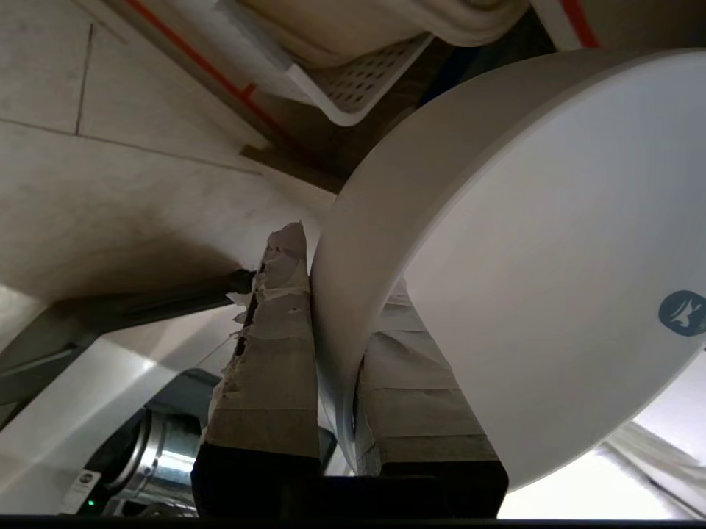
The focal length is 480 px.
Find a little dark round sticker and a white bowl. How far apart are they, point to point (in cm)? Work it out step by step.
Little dark round sticker: pixel (685, 311), depth ~ 12.4 cm
White bowl: pixel (551, 195), depth ~ 12.8 cm
Difference across the image ~ 4.6 cm
Depth difference = 12.8 - 12.4 = 0.4 cm
Distance = sqrt(difference across the image**2 + depth difference**2) = sqrt(4.6**2 + 0.4**2) = 4.6 cm
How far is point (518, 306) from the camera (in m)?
0.142
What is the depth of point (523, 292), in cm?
14.1
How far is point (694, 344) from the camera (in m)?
0.125
